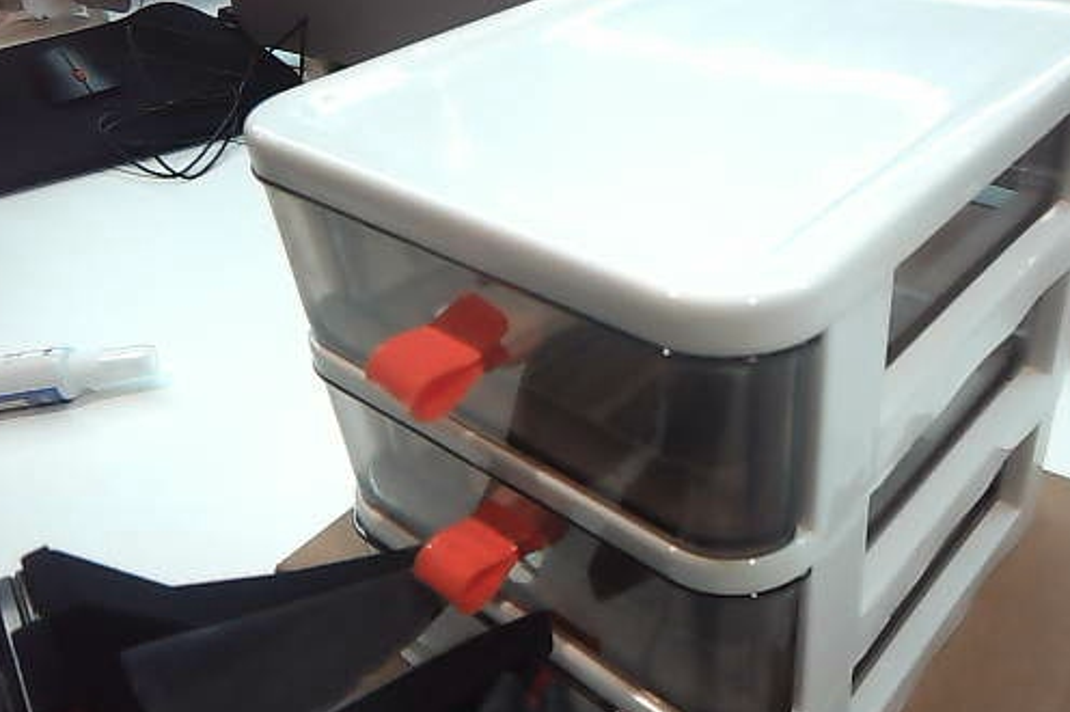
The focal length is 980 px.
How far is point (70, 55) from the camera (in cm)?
93.7
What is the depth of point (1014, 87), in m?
0.191
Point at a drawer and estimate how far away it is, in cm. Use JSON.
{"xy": [708, 106], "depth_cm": 19.5}
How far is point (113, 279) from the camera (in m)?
0.669
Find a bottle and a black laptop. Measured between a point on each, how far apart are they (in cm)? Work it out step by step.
Bottle: at (50, 376), depth ≈ 53.8 cm
Black laptop: at (106, 70), depth ≈ 91.3 cm
Gap in the image plane ≈ 31.8 cm
Depth gap = 91.3 - 53.8 = 37.5 cm
Total distance = √(gap in the image plane² + depth gap²) = √(31.8² + 37.5²) = 49.2 cm
